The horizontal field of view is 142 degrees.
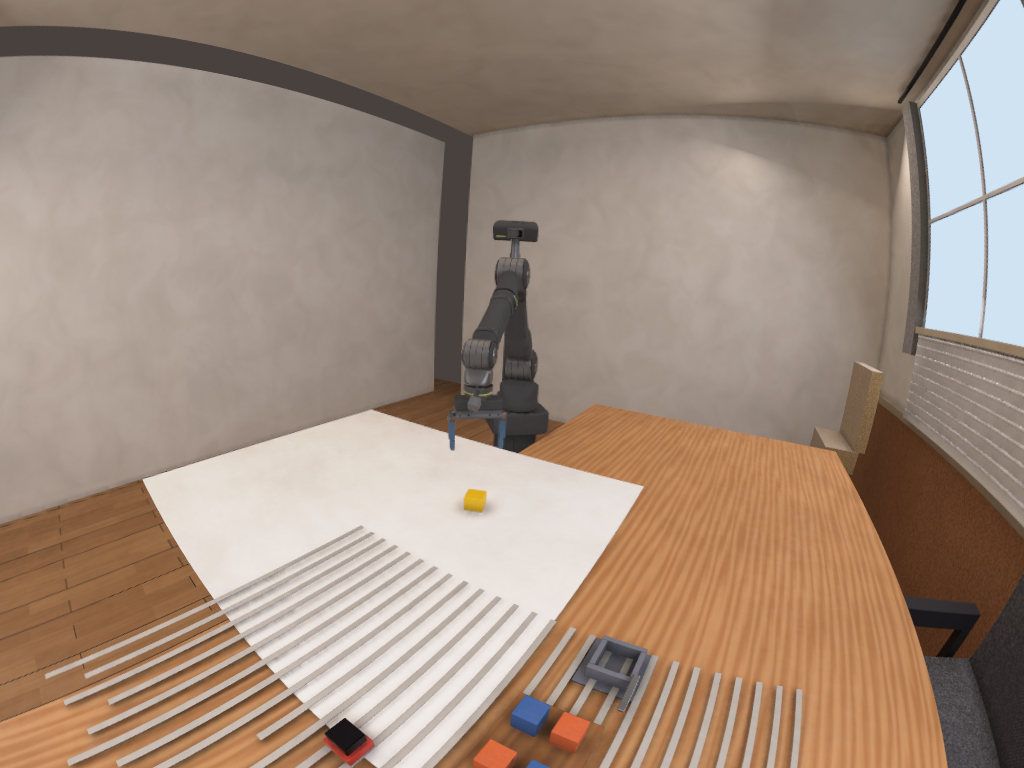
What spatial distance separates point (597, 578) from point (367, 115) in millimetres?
4183

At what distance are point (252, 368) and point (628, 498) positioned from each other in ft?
9.928

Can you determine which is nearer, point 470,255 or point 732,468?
point 732,468

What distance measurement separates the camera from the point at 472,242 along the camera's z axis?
4244 millimetres

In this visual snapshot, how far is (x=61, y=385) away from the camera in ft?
4.986

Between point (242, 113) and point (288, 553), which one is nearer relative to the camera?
point (288, 553)

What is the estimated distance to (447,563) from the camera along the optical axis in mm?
820

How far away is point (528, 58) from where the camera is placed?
228.8cm

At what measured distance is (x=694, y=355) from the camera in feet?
10.839

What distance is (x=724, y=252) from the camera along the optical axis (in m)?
3.002

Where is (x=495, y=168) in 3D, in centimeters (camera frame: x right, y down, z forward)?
(-17.3, -225.4, 393.4)

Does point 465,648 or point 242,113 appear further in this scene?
point 242,113

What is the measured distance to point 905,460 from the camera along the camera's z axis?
1.654 meters

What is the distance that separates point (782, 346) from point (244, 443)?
4.489m

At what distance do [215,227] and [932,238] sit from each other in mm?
4753

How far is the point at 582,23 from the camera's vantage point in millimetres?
1786

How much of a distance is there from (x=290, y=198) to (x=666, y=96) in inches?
124.96

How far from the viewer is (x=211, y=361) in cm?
255.6

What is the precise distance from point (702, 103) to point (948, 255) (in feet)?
7.299

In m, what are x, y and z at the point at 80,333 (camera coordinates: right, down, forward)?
(-2.775, -0.325, 1.609)

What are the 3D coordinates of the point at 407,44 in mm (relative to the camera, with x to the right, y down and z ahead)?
(-702, -2281, 2067)

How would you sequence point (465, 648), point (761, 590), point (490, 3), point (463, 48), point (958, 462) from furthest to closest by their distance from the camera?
point (463, 48) → point (490, 3) → point (958, 462) → point (761, 590) → point (465, 648)

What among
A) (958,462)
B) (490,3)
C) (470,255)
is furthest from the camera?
(470,255)
